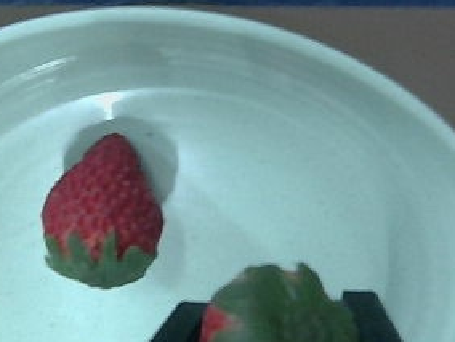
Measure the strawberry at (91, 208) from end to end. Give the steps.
Real size ≈ 3.1 cm
Endpoints: (74, 166), (124, 283)
Size in pixels = sqrt((124 - 74)^2 + (283 - 166)^2) = 127 px
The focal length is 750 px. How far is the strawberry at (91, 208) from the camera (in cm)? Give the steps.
Depth = focal length * real size / size in pixels = 750 * 3.1 / 127 = 18.3 cm
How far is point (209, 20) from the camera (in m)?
0.155
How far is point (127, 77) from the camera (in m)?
0.180
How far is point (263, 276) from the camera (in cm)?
14.0
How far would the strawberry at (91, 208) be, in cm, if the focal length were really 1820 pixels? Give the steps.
Depth = focal length * real size / size in pixels = 1820 * 3.1 / 127 = 44.4 cm
